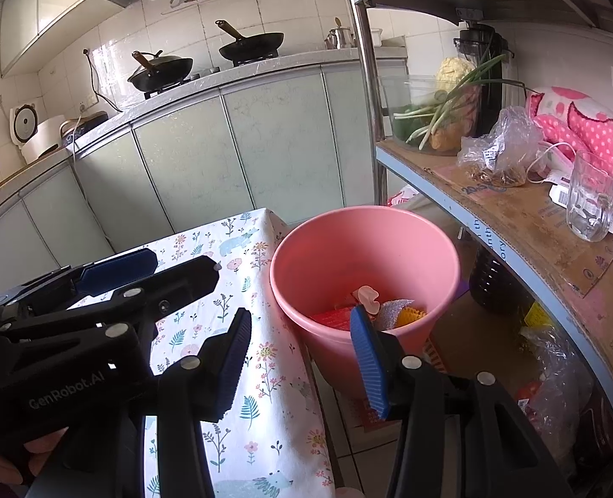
Measured in 3D, the distance from point (x=141, y=381) to point (x=177, y=318) is 0.26 metres.
When point (x=268, y=82) and point (x=324, y=200) are compared by camera distance, the farther is point (x=324, y=200).
In this image, the depth of point (x=141, y=381) is roughly 0.06 metres.
Seen from the camera, point (x=306, y=116) lies at a depth of 0.94 metres.
Comparing how far point (x=177, y=318) and point (x=196, y=193) are from the camera, the nearer is point (x=177, y=318).
Point (x=233, y=456) is at a depth of 0.15 metres.
